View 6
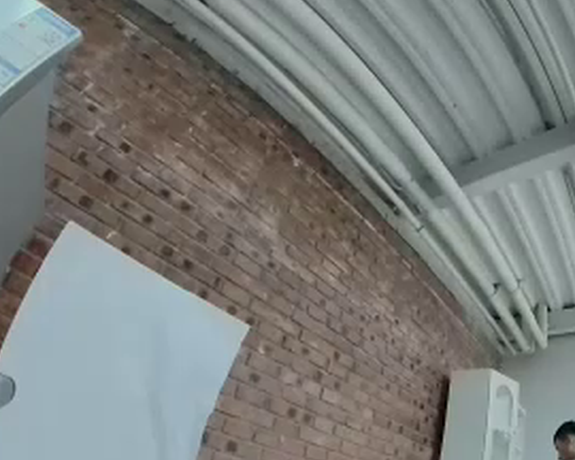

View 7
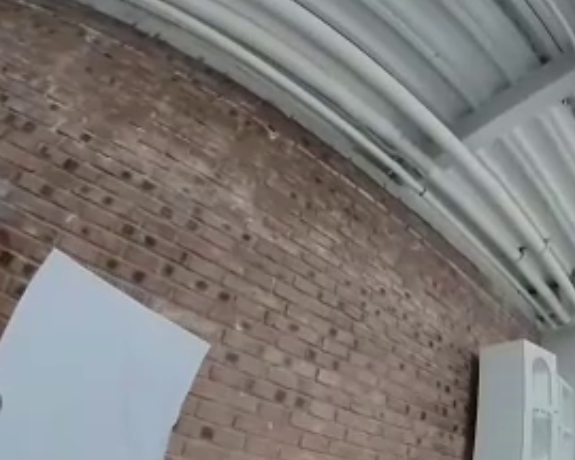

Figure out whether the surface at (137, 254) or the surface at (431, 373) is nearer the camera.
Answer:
surface at (137, 254)
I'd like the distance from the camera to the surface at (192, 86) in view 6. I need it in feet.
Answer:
4.3
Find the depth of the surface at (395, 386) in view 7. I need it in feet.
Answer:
3.8
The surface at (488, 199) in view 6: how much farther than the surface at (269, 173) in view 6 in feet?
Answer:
1.7
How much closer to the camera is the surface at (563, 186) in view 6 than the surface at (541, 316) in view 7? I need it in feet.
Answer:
1.7
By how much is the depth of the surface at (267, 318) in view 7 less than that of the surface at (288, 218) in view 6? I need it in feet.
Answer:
1.1
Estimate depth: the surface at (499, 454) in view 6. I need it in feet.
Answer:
4.3
